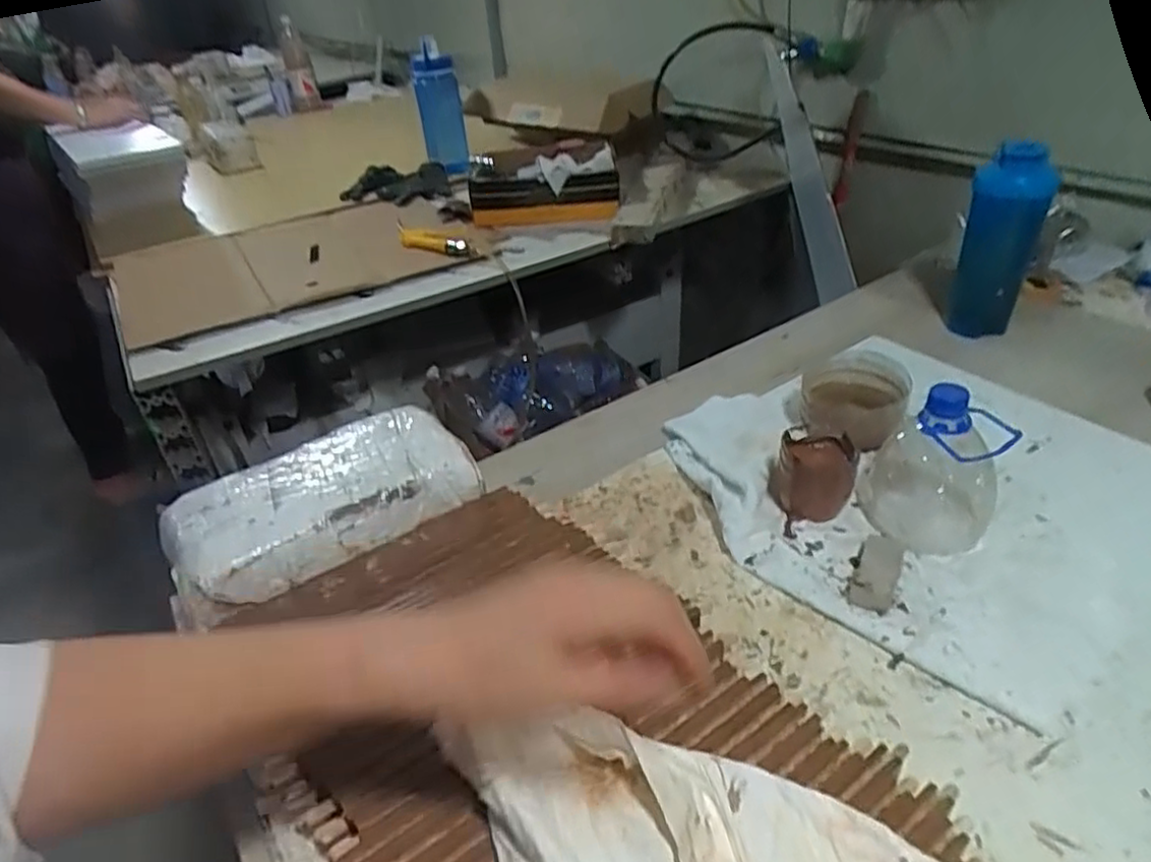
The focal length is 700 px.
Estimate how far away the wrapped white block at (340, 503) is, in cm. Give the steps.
Endpoints: (173, 573), (453, 436)
Actual size ≈ 26.3 cm
Apparent size = √((453 − 173)² + (573 − 436)²) = 312 px
Depth = focal length × actual size / apparent size = 700 × 26.3 / 312 = 59.0 cm
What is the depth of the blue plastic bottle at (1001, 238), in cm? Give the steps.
Endpoints: (1033, 141), (961, 336)
Actual size ≈ 25.3 cm
Apparent size = √((1033 − 961)² + (336 − 141)²) = 208 px
Depth = focal length × actual size / apparent size = 700 × 25.3 / 208 = 85.1 cm
